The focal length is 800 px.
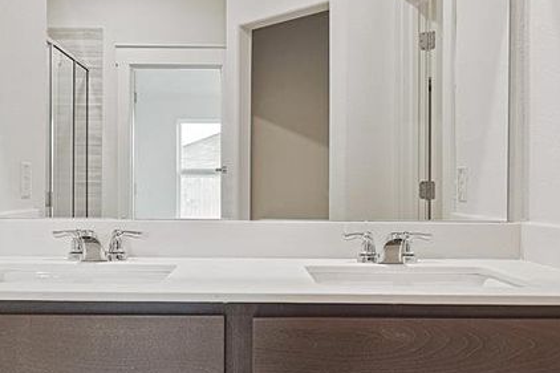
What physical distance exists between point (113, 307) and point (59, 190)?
73 centimetres

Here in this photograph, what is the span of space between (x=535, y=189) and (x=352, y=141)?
1.56ft

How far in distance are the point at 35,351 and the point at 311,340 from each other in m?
0.49

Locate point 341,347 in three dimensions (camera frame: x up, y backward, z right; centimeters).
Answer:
(-29, -143, 11)

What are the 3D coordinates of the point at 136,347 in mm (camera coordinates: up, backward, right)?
(-288, -1417, -258)

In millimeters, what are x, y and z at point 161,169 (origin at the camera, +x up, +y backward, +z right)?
(45, -2058, -309)

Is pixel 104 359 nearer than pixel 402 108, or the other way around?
pixel 104 359

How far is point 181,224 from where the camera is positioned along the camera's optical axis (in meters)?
2.07

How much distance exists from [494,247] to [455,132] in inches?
12.4

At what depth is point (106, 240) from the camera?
6.72ft

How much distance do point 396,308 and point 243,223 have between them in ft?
2.35

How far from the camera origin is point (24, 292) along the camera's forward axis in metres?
1.40

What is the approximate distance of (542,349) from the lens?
1.44m

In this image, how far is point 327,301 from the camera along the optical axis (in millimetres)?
1433

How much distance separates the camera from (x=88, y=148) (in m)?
2.08

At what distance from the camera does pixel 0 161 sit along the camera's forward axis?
2.05 metres

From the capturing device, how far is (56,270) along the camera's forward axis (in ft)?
6.19

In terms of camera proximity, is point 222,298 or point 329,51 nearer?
point 222,298

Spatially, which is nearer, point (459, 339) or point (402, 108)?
point (459, 339)

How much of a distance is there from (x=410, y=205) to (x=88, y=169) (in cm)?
85

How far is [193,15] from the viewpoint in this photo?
82.4 inches
